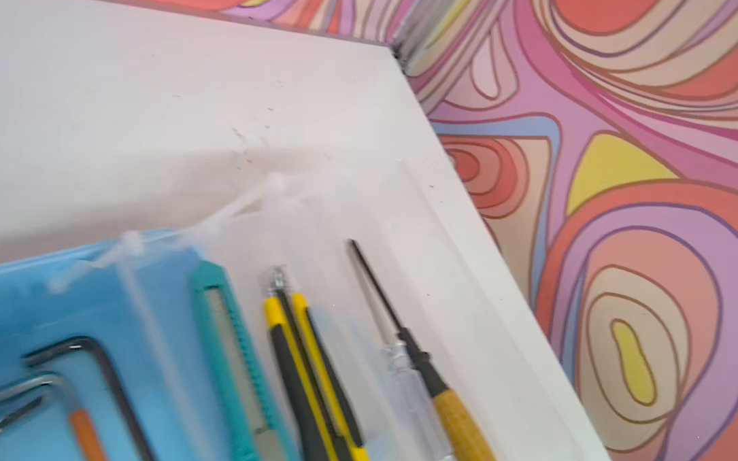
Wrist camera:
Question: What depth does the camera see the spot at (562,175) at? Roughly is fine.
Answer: Roughly 24in

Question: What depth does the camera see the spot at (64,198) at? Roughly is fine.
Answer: Roughly 13in

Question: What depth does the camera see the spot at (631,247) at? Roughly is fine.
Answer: Roughly 22in

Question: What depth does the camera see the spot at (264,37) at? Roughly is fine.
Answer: Roughly 22in

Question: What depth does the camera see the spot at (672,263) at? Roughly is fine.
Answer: Roughly 21in

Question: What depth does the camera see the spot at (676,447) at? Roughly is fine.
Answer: Roughly 21in

